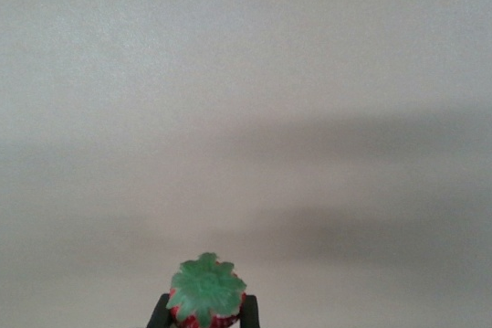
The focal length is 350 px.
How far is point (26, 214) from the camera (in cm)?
29.7
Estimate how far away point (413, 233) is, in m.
0.27
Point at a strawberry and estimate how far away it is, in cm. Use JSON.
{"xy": [207, 293], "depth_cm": 13.6}
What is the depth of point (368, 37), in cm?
23.6
